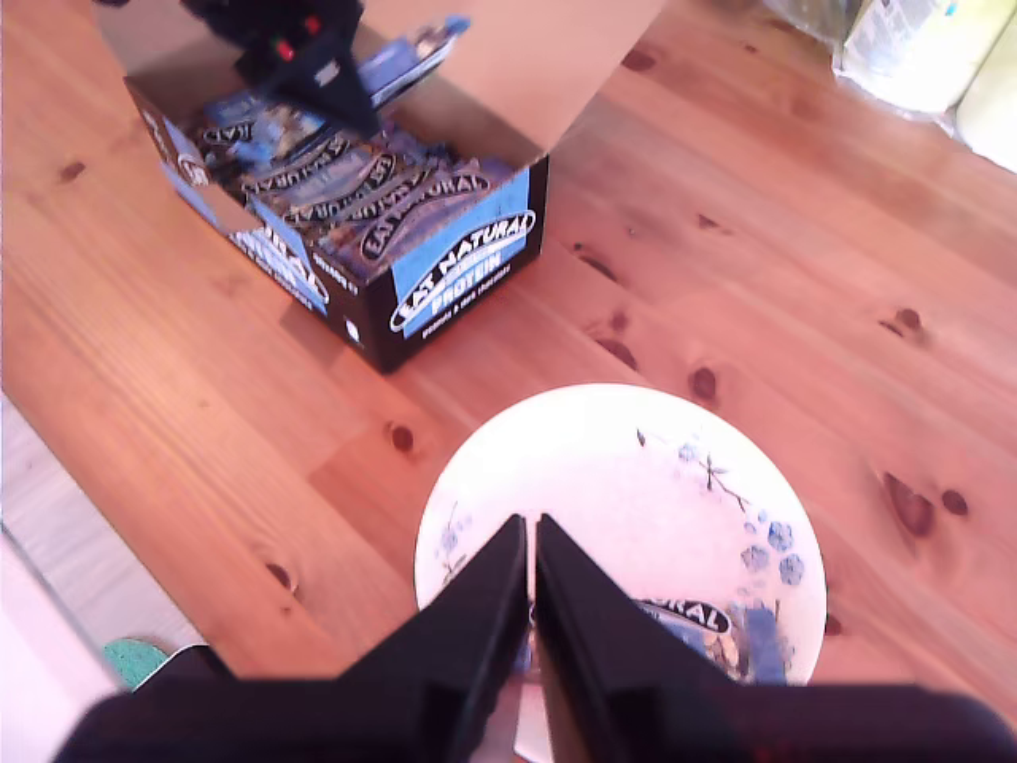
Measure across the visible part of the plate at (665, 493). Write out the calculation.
True size ≈ 18.8 cm
Opposite edges: (439, 476), (820, 563)
Size in pixels = √((820 − 439)² + (563 − 476)²) = 391 px
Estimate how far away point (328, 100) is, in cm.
33.7
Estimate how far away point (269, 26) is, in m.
0.288
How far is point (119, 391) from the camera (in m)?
0.426
